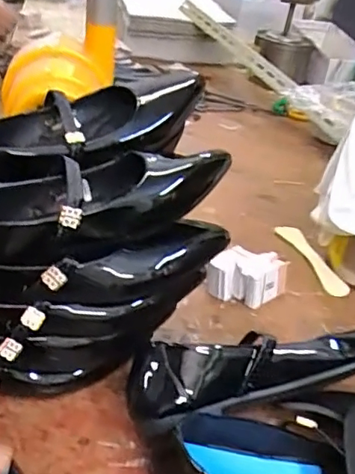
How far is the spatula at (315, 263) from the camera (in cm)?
67.3
